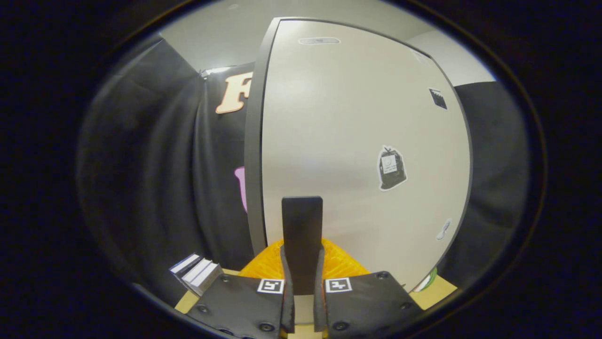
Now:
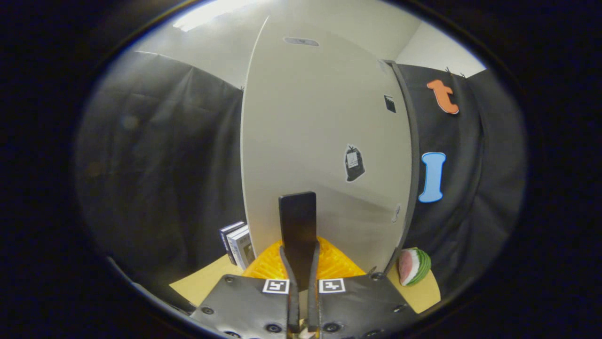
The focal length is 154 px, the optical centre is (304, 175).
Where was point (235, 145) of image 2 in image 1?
[179, 141]
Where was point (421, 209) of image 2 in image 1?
hidden
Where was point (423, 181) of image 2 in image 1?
hidden
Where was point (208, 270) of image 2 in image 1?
out of view
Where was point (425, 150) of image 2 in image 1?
hidden
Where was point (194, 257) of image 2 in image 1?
out of view
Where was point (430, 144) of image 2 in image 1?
hidden
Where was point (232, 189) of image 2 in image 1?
[174, 202]
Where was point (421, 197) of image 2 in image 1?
hidden
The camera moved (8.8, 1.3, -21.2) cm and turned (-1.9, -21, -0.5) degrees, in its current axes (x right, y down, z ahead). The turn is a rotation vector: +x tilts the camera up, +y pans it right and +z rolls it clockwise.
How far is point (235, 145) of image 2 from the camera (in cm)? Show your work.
Same point in image 1: (179, 141)
Lens distortion: too large to triangulate
Depth ≈ 93.9 cm
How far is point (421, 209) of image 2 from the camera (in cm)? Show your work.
Same point in image 1: hidden, so can't triangulate
Depth ≈ 62.7 cm
